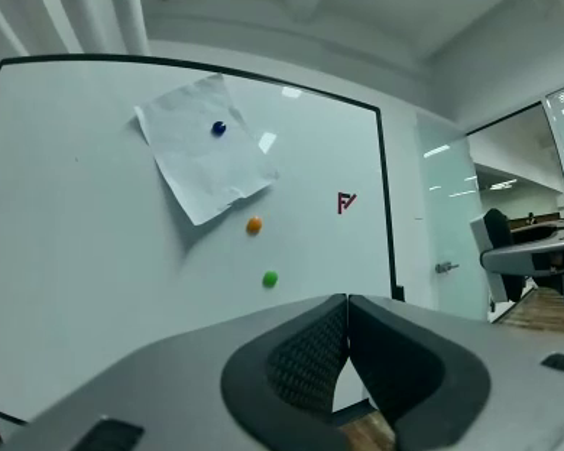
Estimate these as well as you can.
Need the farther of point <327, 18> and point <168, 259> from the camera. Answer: point <327, 18>
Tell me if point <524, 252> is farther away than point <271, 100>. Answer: no
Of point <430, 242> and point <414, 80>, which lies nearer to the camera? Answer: point <430, 242>
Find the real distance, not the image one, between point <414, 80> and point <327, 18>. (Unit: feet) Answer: 4.0ft
